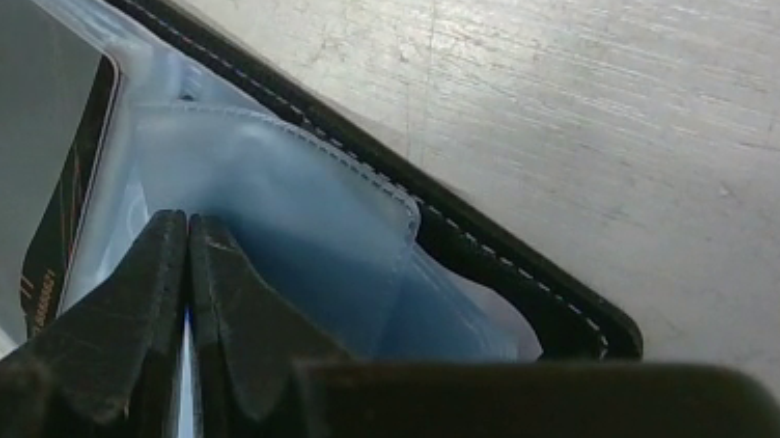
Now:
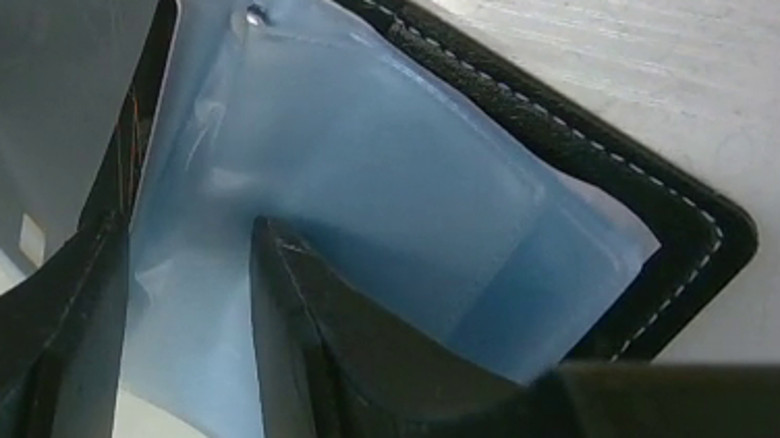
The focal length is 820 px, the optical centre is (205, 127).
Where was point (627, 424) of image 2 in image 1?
on the gripper
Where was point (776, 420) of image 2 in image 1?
on the gripper
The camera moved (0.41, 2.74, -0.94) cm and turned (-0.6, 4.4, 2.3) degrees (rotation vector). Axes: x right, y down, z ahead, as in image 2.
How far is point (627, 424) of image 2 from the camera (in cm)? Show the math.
Same point in image 1: it moves with the camera, so can't triangulate
Estimated depth ~ 3.2 cm
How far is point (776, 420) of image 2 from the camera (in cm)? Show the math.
Same point in image 1: it moves with the camera, so can't triangulate
Estimated depth ~ 3.3 cm
